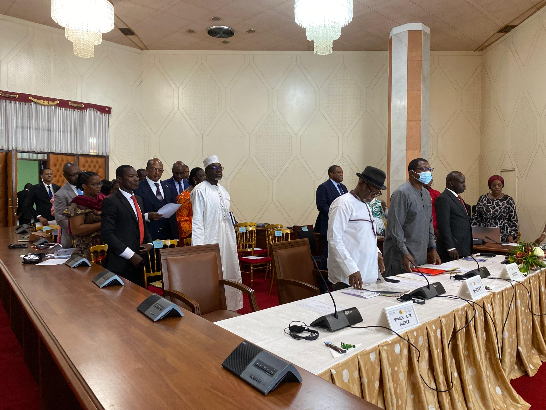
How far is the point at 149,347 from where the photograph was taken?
146cm

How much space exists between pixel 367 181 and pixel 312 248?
9.60ft

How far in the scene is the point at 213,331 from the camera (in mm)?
1636

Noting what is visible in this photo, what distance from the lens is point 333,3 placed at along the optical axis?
4.54 metres

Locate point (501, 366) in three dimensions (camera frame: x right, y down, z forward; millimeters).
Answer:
(1325, 935, 2268)

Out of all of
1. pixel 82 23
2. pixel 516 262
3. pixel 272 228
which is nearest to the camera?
pixel 516 262

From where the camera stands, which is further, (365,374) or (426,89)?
(426,89)

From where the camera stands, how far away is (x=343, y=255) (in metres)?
2.60

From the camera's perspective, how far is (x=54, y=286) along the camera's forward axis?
240 centimetres

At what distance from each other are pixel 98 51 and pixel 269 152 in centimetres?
380

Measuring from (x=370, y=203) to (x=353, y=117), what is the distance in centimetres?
280

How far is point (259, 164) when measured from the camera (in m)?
8.13

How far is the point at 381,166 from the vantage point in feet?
26.5

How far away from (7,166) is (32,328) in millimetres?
5024

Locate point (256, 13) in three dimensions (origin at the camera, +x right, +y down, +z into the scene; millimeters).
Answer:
(-281, -3164, 6457)

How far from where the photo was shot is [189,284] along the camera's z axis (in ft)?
9.11

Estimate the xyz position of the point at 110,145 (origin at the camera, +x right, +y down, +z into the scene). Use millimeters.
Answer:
(-3192, -1170, 7660)

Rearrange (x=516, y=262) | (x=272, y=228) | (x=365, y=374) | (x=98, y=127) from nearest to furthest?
(x=365, y=374) < (x=516, y=262) < (x=272, y=228) < (x=98, y=127)

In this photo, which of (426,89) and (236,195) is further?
(236,195)

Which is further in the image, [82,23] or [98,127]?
[98,127]

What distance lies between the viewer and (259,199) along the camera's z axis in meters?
8.15

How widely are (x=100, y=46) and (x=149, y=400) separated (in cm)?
788

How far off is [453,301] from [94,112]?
723 cm
